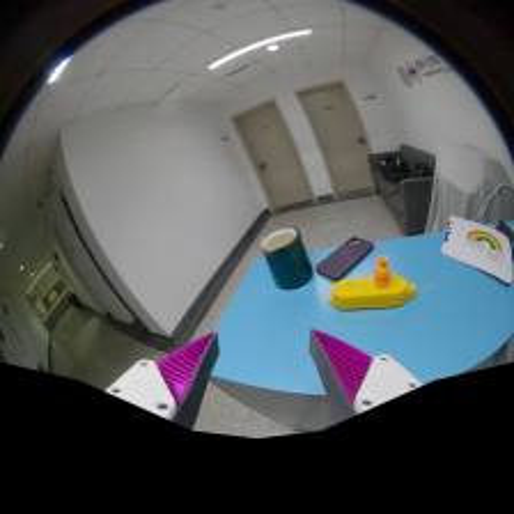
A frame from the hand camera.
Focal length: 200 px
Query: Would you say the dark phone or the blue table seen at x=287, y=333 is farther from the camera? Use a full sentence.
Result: Given the dark phone and the blue table, the farther one from the lens is the dark phone.
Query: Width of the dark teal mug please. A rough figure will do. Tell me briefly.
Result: The dark teal mug measures 88 millimeters across.
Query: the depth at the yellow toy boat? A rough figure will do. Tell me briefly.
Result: The depth of the yellow toy boat is 330 millimeters.
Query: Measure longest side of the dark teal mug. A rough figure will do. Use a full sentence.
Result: The span of the dark teal mug along its longest direction is 143 millimeters.
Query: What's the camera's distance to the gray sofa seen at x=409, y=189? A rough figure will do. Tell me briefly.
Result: The scene depth at the gray sofa is 1206 millimeters.
